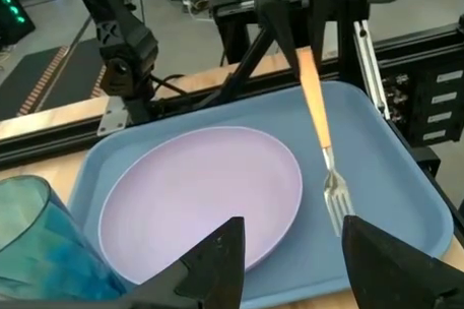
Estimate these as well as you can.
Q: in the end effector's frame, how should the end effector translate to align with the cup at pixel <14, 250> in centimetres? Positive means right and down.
(-18.7, 7.1)

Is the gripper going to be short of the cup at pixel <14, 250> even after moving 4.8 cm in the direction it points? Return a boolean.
true

